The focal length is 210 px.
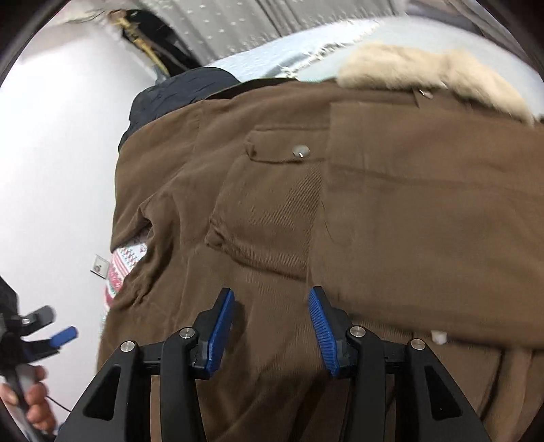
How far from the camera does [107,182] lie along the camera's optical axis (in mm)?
912

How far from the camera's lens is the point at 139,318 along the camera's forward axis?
146 millimetres

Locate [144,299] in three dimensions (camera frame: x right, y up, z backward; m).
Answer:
(-0.115, -0.055, -0.155)

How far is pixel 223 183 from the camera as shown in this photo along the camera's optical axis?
0.16 m

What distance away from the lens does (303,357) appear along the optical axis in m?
0.09

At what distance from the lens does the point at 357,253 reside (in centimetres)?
10.1

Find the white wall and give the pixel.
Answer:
(61, 163)

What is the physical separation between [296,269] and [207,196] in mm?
101

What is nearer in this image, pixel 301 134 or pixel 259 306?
pixel 259 306

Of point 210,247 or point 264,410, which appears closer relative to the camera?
point 264,410

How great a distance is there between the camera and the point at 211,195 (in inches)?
6.53

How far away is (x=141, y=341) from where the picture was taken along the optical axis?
0.443 ft

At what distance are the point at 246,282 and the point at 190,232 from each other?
0.228 ft

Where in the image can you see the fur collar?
[432,74]

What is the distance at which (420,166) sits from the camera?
3.93 inches

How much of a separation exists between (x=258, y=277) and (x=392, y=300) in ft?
0.25

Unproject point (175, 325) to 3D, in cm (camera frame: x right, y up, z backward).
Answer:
(-7.1, -6.4, -13.0)

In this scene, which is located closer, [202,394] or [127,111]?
[202,394]

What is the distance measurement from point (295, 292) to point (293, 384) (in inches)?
1.98

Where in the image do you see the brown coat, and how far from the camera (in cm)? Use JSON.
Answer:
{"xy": [272, 221], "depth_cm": 12.9}
